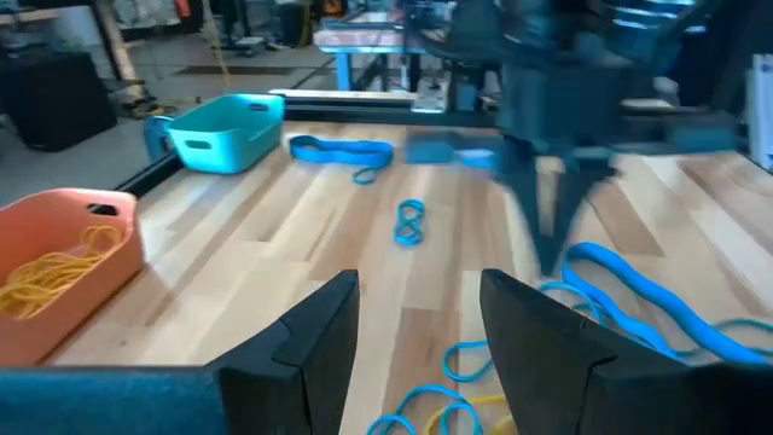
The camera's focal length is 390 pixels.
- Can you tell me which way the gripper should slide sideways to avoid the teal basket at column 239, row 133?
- Right
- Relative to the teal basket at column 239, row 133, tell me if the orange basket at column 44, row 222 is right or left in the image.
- Left
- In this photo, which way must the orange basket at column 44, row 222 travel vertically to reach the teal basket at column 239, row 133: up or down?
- Up
